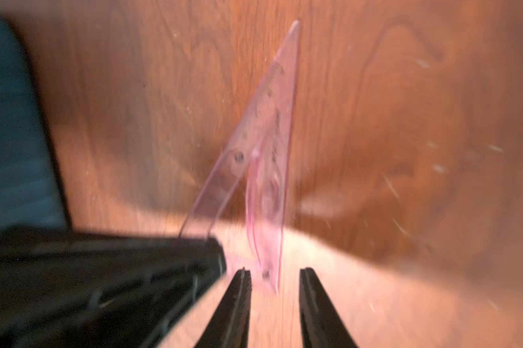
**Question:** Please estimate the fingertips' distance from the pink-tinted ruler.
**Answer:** about 0.058 m

